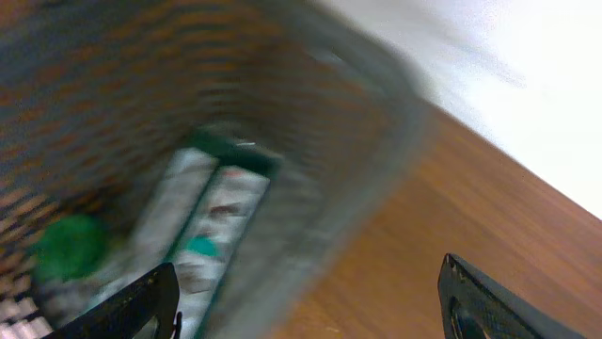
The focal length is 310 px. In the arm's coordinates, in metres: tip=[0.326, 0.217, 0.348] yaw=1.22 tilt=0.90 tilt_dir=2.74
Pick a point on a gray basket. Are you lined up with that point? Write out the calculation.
Gray basket: pixel (126, 72)
Spot straight below the gripper: (282, 306)
Error right in the picture ≈ -0.173 m
Error up in the picture ≈ 0.218 m
Picture right, in the arm's axes = (cos(yaw), sin(yaw)) = (cos(1.22), sin(1.22)) = (0.344, 0.939)
Picture up, in the arm's axes = (-sin(yaw), cos(yaw)) = (-0.939, 0.344)
Move = error right · picture right + error up · picture up = -0.173 · (0.344, 0.939) + 0.218 · (-0.939, 0.344) = (-0.264, -0.087) m
Target = tip + move = (0.326, 0.217) + (-0.264, -0.087) = (0.062, 0.130) m
Length of the move = √((-0.264)² + (-0.087)²) = 0.278 m
Lined up (within 0.02 m)? 0.278 ≥ 0.02, so no
